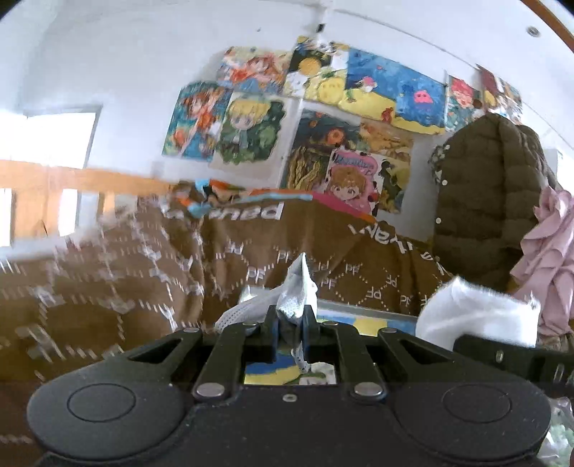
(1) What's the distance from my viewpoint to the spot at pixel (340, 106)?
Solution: 1.035 m
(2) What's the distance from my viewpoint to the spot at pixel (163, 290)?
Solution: 0.303 m
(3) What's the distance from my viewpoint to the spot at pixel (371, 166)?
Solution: 1.068 m
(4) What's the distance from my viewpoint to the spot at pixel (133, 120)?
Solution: 1.033 m
